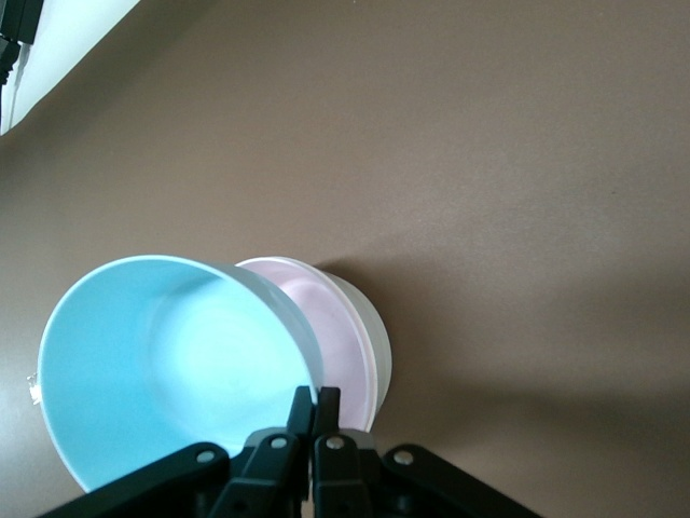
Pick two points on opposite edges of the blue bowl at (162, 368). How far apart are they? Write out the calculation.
True size ≈ 11.2 cm
Opposite edges: (40, 391), (307, 325)
Apparent size = √((307 - 40)² + (391 - 325)²) = 275 px
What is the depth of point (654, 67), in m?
0.182
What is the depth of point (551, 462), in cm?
20.2
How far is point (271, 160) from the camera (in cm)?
28.6
